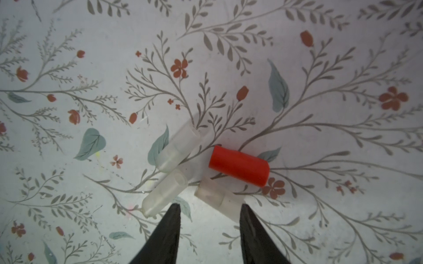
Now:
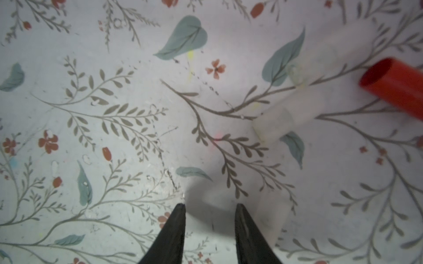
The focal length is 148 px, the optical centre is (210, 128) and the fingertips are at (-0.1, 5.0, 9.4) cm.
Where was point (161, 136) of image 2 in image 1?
[93, 213]
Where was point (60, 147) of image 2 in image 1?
[27, 231]
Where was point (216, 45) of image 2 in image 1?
[112, 145]
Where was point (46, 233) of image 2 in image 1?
out of view
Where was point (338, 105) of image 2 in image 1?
[201, 174]
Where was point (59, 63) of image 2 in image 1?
[12, 172]
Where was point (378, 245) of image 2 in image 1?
out of view
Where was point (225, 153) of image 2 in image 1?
[139, 219]
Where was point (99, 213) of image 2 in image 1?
out of view
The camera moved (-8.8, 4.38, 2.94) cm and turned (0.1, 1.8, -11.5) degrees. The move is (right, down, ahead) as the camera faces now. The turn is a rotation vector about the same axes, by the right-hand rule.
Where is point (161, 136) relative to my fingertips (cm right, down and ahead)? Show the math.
In image 1: (93, 213)
Lens distortion: small
Without the rotation = (93, 213) rotated by (-0.1, -1.8, 11.5) degrees = (70, 189)
Shift in x = 70 − 161 = -91 px
Pixels from centre = 70 − 210 = -140 px
Depth = (focal length × move right − pixels from centre × move ahead) ÷ shift = (148 × (-8.8) − (-140) × 2.94) ÷ (-91) = (-1302.4 − (-411.6)) ÷ (-91) = -890.8 ÷ (-91) = 9.8 cm
Right of the camera = (x − centre x) × depth ÷ focal length = (161 − 210) × 9.8 ÷ 148 = -3.2 cm
Down from the camera = (y − centre y) × depth ÷ focal length = (136 − 128) × 9.8 ÷ 148 = 0.5 cm
From the fingertips = (right, down, depth) − fingertips = (-3.2, 0.5, 9.8) − (-0.1, 5.0, 9.4) = (-3.1, -4.5, 0.4) cm
Between the fingers? no
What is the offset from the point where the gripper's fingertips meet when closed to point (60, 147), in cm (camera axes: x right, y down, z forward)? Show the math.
In image 1: (27, 231)
Lens distortion: small
Without the rotation = (27, 231) rotated by (-0.1, -1.8, 11.5) degrees = (-3, 195)
Shift in x = -3 − 60 = -63 px
Pixels from centre = -3 − 210 = -213 px
Depth = (focal length × move right − pixels from centre × move ahead) ÷ shift = (148 × (-8.8) − (-213) × 2.94) ÷ (-63) = (-1302.4 − (-626.22)) ÷ (-63) = -676.18 ÷ (-63) = 10.7 cm
Right of the camera = (x − centre x) × depth ÷ focal length = (60 − 210) × 10.7 ÷ 148 = -10.8 cm
Down from the camera = (y − centre y) × depth ÷ focal length = (147 − 128) × 10.7 ÷ 148 = 1.4 cm
From the fingertips = (right, down, depth) − fingertips = (-10.8, 1.4, 10.7) − (-0.1, 5.0, 9.4) = (-10.7, -3.6, 1.3) cm
Between the fingers? no
